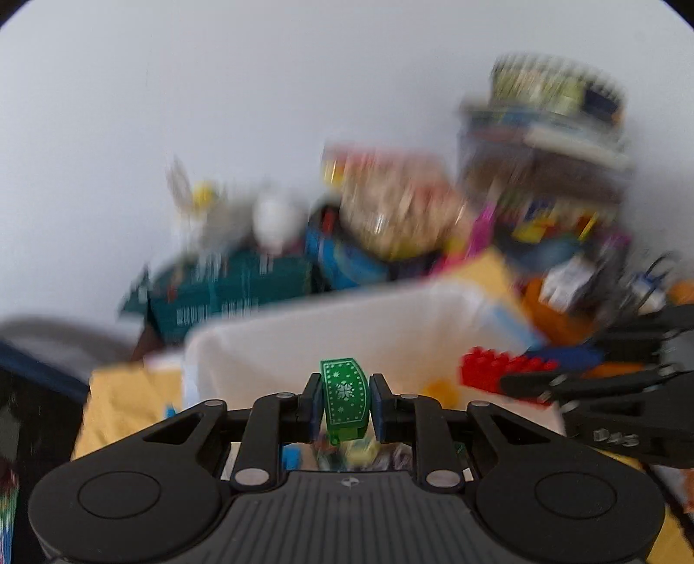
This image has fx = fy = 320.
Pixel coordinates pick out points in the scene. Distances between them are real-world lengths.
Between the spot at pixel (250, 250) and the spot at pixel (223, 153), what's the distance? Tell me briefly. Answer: About 20 centimeters.
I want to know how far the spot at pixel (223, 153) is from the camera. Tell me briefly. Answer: The depth is 52 centimeters.
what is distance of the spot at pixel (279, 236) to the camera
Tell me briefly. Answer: The depth is 53 centimeters.
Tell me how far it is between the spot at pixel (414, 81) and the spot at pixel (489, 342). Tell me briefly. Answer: About 53 centimeters, straight-line.
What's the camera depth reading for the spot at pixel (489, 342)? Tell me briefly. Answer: Depth: 29 centimeters.
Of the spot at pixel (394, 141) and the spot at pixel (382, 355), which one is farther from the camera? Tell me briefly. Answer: The spot at pixel (394, 141).
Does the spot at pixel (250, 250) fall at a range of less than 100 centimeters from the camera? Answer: yes
